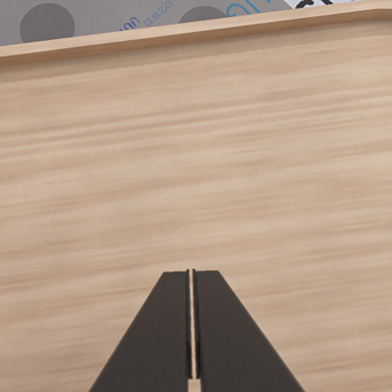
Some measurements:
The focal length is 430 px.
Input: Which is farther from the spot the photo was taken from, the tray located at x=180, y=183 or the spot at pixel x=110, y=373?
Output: In terms of distance to the camera, between the tray located at x=180, y=183 and the spot at pixel x=110, y=373 the larger belongs to the tray located at x=180, y=183.
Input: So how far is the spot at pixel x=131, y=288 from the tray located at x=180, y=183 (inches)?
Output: The real-world distance between the spot at pixel x=131, y=288 and the tray located at x=180, y=183 is approximately 2.0 inches.
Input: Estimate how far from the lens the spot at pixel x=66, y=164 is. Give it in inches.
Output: The spot at pixel x=66, y=164 appears at a camera distance of 7.4 inches.
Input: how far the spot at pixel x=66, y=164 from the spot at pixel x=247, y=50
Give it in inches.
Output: The Euclidean distance from the spot at pixel x=66, y=164 to the spot at pixel x=247, y=50 measures 3.9 inches.
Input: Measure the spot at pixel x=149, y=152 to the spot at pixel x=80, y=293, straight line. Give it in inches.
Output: The distance from the spot at pixel x=149, y=152 to the spot at pixel x=80, y=293 is 2.7 inches.
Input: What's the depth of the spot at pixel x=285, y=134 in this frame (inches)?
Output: The estimated depth of the spot at pixel x=285, y=134 from the camera is 7.7 inches.
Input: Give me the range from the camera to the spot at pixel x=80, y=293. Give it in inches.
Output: In this image, the depth of the spot at pixel x=80, y=293 is roughly 7.1 inches.
